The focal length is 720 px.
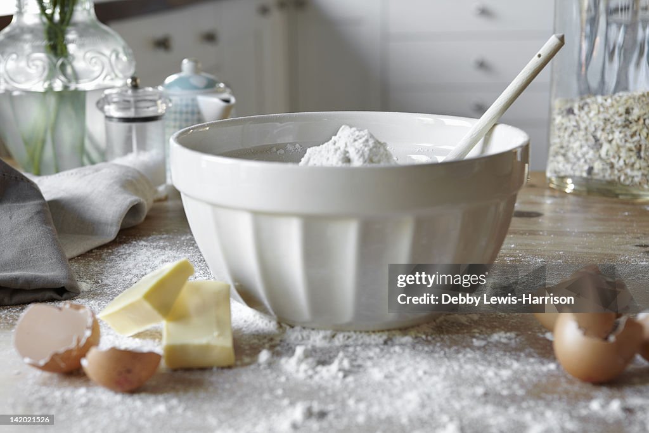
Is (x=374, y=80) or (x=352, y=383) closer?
(x=352, y=383)

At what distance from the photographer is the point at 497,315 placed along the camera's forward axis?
65cm

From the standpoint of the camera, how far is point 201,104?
126cm

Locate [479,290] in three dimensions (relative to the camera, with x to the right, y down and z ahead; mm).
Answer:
(151, 72, 705)

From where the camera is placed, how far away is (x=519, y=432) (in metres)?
0.46

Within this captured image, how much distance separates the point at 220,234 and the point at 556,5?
82 centimetres

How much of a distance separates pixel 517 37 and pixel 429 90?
405mm

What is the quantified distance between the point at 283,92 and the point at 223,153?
8.63 ft

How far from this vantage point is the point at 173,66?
90.0 inches

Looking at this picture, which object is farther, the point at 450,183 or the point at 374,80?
the point at 374,80

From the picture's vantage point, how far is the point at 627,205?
1.04 m

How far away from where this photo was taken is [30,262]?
0.74 m

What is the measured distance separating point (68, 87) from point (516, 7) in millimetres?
2116

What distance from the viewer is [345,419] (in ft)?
1.55

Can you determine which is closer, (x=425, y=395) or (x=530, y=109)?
(x=425, y=395)

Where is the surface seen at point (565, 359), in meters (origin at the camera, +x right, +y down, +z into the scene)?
(0.17, 0.10, 0.52)

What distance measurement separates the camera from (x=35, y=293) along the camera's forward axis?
0.70 metres

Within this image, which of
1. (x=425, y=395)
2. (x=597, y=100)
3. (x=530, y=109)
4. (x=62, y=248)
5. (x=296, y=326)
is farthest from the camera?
(x=530, y=109)

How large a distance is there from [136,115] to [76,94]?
14 centimetres

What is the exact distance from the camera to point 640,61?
3.50ft

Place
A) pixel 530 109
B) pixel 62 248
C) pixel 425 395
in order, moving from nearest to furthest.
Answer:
pixel 425 395 < pixel 62 248 < pixel 530 109

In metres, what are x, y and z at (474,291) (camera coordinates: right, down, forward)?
(0.13, 0.07, 0.62)

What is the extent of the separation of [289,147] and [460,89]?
2.36 metres
